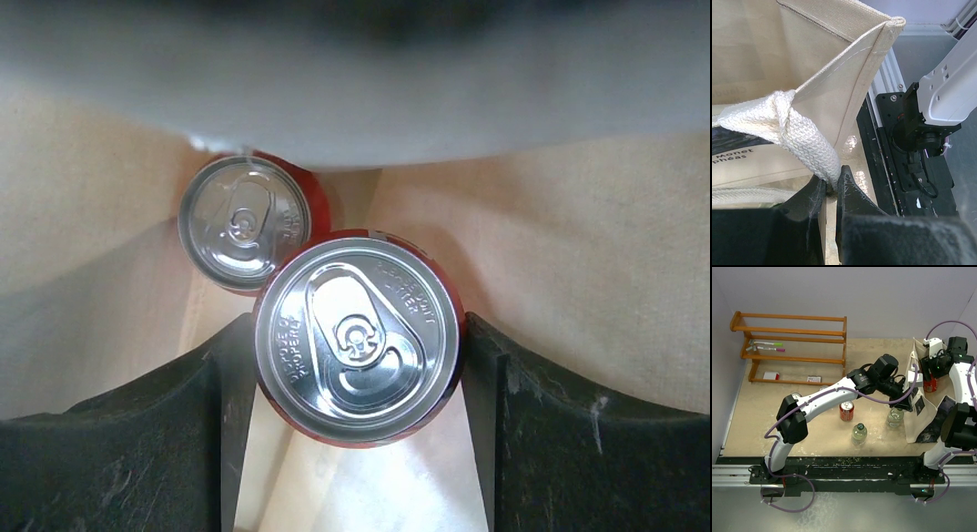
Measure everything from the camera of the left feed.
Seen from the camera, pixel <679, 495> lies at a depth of 0.05 meters.
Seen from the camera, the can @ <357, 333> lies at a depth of 0.12 meters.
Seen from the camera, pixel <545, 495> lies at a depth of 0.08 meters.
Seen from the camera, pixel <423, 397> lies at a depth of 0.12 meters.
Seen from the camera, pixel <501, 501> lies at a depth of 0.10 meters.
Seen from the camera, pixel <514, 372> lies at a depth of 0.09 meters.
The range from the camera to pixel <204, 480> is 0.09 meters.
